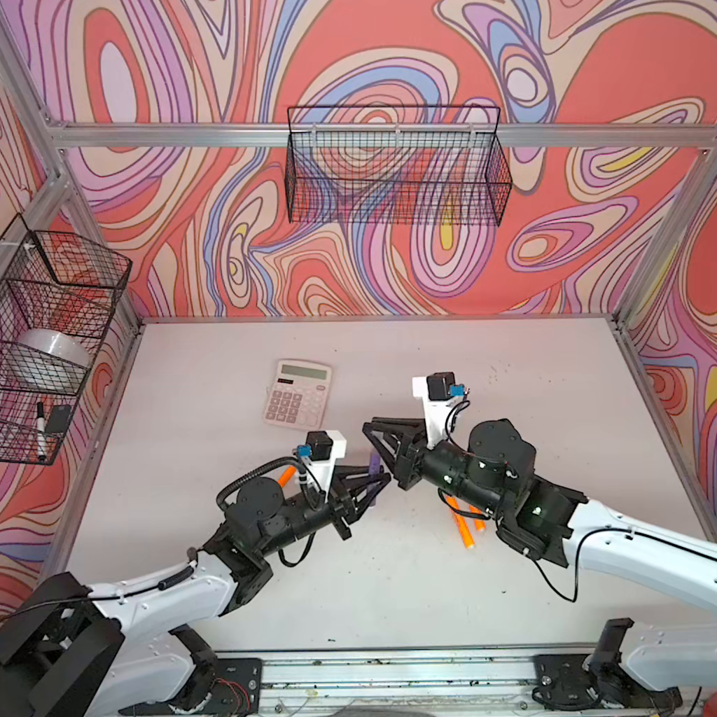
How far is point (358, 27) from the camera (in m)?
0.828
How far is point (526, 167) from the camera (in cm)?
101.4
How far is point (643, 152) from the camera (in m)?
0.992
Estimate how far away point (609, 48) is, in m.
0.848
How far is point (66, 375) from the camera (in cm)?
74.1
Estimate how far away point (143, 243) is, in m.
1.111
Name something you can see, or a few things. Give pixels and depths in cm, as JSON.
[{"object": "silver tape roll", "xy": [65, 348], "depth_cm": 74.6}, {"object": "aluminium base rail", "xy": [470, 683], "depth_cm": 76.0}, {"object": "pink calculator", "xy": [296, 397], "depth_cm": 106.3}]
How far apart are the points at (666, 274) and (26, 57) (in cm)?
129.1
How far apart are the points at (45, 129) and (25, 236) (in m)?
0.213
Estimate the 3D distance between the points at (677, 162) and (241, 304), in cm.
96.4
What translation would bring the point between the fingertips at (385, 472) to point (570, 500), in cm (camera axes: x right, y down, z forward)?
19.7, -0.4, -17.4
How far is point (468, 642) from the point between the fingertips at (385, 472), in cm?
30.6
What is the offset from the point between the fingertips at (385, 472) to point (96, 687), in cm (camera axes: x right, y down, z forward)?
-26.4, 12.0, -31.0
